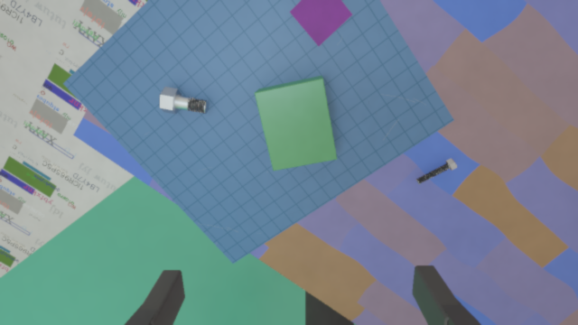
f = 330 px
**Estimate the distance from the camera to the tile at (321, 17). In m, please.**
0.345 m

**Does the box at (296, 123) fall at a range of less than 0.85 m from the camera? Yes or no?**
yes

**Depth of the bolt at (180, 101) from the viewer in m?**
0.363 m

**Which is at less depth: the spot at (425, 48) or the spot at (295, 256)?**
the spot at (425, 48)

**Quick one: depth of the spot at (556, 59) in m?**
0.349 m

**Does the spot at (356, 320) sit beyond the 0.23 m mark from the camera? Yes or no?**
yes

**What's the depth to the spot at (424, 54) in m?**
0.354 m

